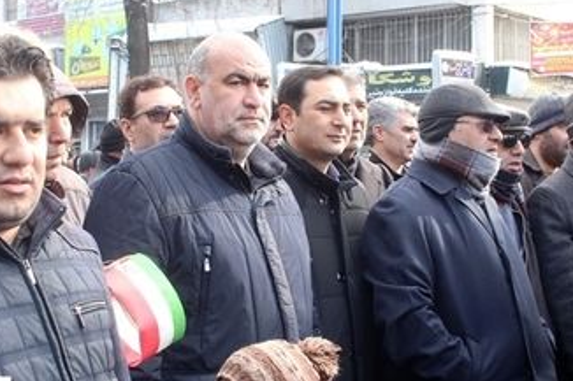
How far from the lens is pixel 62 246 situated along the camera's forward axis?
2.19 m

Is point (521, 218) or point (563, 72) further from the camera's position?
point (563, 72)

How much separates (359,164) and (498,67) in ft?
47.1

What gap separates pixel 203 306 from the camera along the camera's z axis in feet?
10.1

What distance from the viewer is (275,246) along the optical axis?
3.26 meters

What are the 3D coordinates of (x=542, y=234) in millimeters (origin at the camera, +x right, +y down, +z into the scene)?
(1115, 192, 4422)

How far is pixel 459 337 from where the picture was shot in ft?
12.3

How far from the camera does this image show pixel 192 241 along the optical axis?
3078 millimetres

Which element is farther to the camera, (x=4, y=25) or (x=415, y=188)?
(x=415, y=188)

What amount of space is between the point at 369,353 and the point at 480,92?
1149 mm

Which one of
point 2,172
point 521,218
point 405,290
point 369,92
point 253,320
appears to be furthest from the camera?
point 369,92

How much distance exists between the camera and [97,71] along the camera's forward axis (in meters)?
23.1

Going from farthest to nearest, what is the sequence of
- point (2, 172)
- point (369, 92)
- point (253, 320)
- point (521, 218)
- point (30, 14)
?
point (30, 14) → point (369, 92) → point (521, 218) → point (253, 320) → point (2, 172)

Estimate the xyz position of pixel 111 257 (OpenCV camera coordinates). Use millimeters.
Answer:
(-521, 199, 3028)

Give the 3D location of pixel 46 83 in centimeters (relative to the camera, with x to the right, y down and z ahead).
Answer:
(-52, -23, 220)

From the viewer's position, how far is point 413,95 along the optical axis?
18.2 m

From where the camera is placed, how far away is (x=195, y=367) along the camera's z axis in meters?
3.04

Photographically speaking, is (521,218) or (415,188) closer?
(415,188)

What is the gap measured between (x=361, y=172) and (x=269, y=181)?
1796 mm

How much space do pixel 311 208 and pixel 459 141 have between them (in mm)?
644

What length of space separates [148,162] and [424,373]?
4.24ft

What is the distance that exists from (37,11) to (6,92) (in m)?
23.7

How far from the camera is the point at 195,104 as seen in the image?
3.50m
